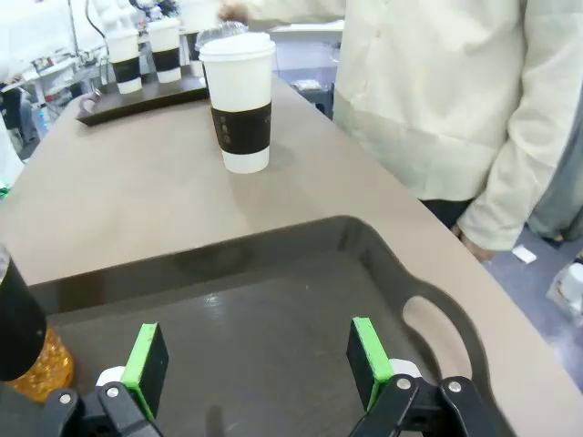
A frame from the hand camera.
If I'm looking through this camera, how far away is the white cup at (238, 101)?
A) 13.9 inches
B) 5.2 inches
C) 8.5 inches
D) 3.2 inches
A) 13.9 inches

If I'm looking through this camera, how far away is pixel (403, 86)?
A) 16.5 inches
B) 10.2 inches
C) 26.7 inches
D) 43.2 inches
A) 16.5 inches

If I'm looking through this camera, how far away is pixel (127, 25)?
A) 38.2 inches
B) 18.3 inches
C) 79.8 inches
C) 79.8 inches

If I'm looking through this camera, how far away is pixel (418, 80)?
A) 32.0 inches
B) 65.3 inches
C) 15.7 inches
C) 15.7 inches

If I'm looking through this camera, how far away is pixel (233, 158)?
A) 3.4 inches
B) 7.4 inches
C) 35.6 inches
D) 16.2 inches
D) 16.2 inches

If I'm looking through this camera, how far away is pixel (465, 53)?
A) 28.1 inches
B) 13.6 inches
B) 13.6 inches

